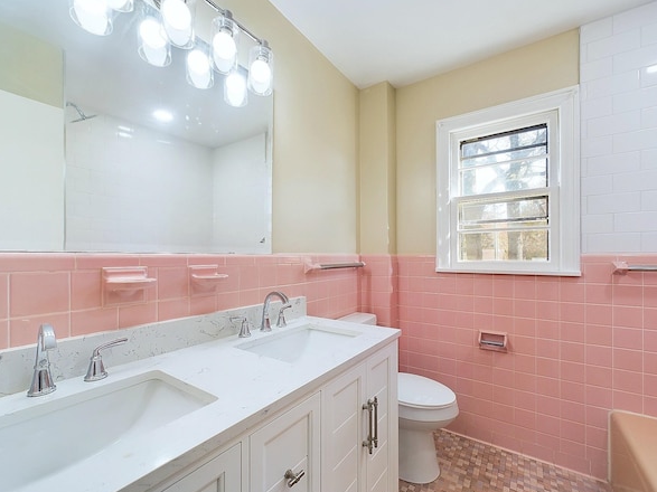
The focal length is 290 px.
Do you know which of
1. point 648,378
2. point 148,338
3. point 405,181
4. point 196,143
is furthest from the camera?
point 405,181

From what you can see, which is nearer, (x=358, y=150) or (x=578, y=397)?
(x=578, y=397)

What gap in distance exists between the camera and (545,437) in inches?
65.7

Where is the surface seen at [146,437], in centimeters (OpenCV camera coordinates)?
(-33, 35, 54)

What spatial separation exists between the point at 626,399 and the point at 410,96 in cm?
225

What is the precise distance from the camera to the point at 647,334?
1.44m

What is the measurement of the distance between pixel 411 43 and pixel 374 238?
125 centimetres

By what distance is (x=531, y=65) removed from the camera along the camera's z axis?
1758 millimetres

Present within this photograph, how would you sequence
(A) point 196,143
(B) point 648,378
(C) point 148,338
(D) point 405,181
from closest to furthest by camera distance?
(C) point 148,338 < (A) point 196,143 < (B) point 648,378 < (D) point 405,181

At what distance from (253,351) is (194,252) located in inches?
17.9

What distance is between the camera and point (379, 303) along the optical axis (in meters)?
2.10

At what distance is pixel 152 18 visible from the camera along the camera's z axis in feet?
3.43

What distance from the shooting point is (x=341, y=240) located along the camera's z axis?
2.03 metres

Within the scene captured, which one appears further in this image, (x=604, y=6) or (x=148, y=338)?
(x=604, y=6)

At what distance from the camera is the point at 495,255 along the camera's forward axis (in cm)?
189

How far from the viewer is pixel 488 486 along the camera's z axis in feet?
4.91

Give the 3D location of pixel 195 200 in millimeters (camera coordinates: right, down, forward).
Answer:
(-534, -182, 1199)

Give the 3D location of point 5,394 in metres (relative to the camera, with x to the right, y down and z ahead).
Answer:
(-0.75, 0.35, 0.70)

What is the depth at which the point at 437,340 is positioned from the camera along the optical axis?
203cm

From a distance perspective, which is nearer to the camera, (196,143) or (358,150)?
(196,143)

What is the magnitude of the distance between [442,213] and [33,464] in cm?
210

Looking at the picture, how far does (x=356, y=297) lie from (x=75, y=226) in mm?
1583

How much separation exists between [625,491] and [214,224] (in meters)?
2.22
